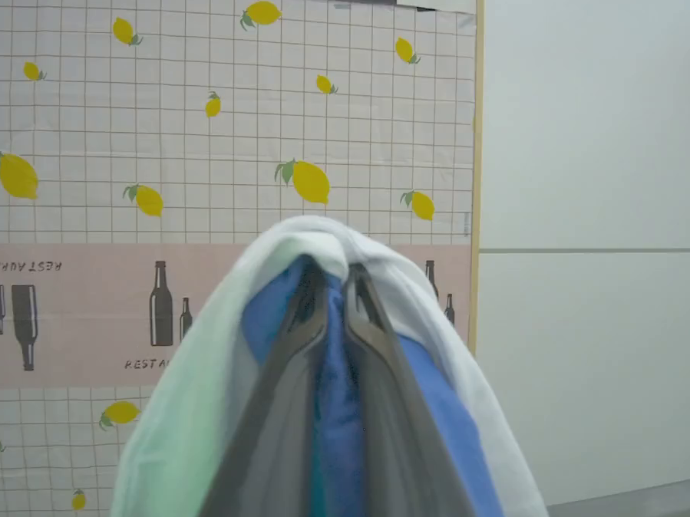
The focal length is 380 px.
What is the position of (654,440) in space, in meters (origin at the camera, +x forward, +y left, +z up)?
(1.115, -0.893, -0.528)

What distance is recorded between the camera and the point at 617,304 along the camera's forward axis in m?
0.821

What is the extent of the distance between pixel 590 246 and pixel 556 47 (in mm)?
474

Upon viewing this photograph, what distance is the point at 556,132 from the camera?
91.1 cm

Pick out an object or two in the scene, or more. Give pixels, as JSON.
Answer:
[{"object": "garment", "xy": [447, 414]}]

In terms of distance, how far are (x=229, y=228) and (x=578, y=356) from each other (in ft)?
2.561

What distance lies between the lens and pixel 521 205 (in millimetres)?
903

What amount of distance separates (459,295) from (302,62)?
2.007 feet

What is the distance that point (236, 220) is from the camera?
78.0cm

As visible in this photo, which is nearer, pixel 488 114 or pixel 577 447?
pixel 488 114

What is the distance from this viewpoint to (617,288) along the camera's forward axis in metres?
0.816

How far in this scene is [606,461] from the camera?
109.3cm

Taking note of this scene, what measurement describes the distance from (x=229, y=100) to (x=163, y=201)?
247 mm

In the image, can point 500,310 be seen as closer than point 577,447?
Yes

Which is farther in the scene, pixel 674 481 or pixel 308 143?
pixel 674 481

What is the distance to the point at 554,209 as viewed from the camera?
2.941 ft

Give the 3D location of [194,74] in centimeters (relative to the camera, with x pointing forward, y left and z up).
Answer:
(72.6, 30.4, 37.2)

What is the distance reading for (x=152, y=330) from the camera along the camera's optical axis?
700mm
